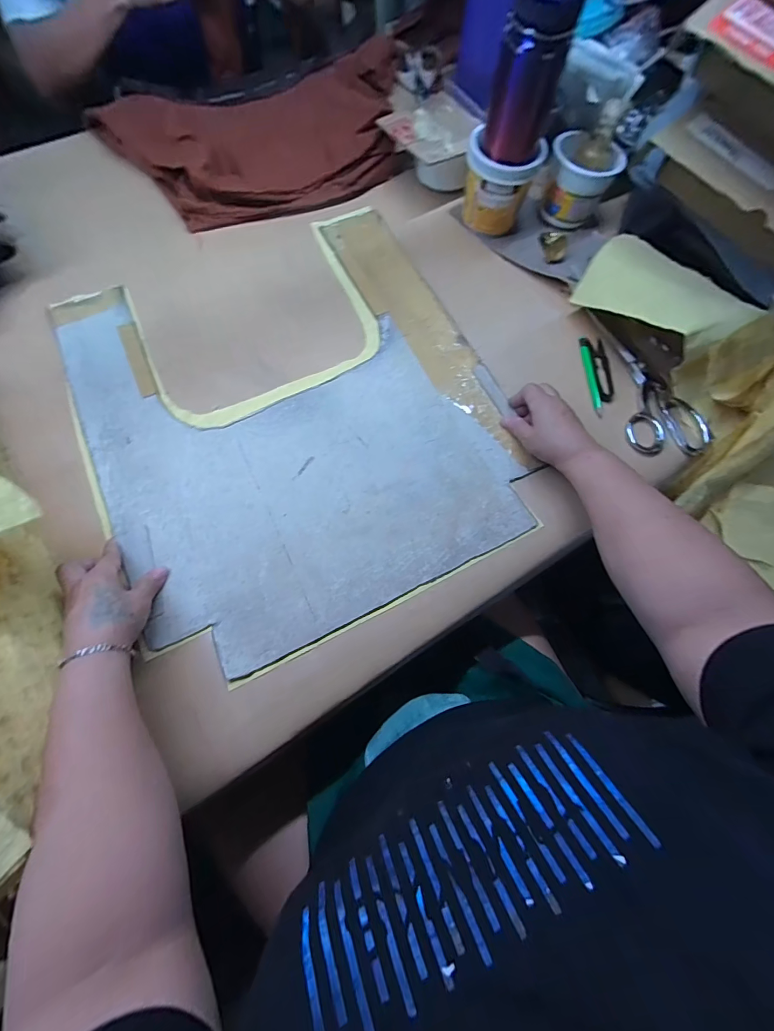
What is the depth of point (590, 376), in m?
0.481
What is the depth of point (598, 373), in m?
0.496
